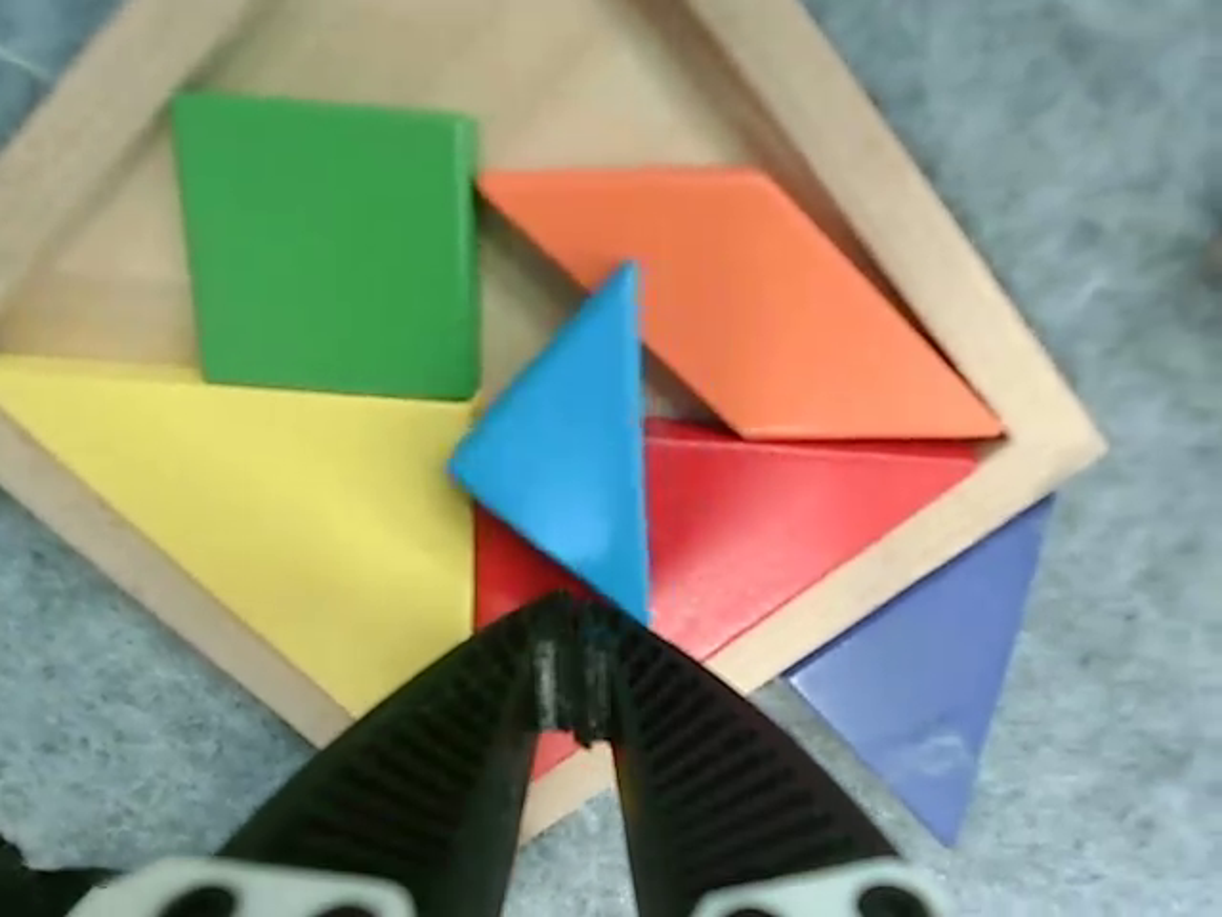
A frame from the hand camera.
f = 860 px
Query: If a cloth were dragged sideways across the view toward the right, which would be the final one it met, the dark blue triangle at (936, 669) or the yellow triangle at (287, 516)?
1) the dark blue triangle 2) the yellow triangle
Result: 1
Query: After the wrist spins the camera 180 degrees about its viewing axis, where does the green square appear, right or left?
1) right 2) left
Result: 1
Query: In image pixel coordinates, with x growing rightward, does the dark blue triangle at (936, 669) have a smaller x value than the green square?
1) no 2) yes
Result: 1
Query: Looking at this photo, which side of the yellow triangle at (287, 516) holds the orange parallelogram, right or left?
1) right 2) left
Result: 1
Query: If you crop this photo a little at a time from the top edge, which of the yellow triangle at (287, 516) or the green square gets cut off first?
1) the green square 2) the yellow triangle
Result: 1
